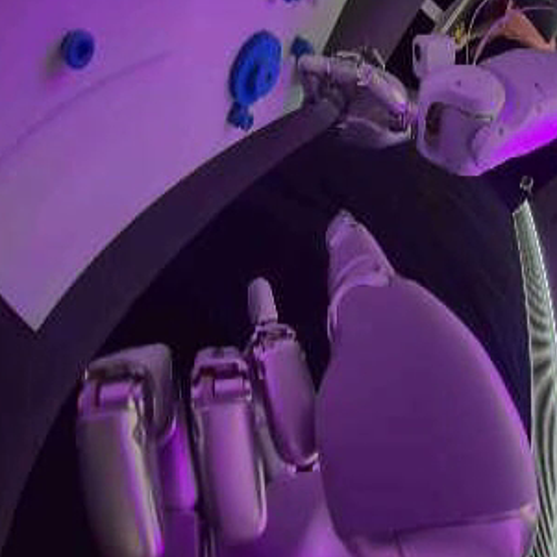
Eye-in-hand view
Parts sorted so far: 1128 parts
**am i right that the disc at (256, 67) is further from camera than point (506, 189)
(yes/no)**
no

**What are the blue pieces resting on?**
A pale surface

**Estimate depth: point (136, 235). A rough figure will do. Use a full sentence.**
Relative to the camera, point (136, 235) sits at a depth of 241 mm.

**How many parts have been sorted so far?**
So far, 1128 parts have been sorted.

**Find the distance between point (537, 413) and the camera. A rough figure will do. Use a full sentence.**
Point (537, 413) is at a depth of 753 mm.

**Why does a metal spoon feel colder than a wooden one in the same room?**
Metal conducts heat away from your hand faster than wood does.

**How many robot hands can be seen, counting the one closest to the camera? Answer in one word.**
Two

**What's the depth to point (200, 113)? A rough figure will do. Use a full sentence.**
The camera sees point (200, 113) at a depth of 210 mm.

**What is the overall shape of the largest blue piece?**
The largest blue piece is roughly round.

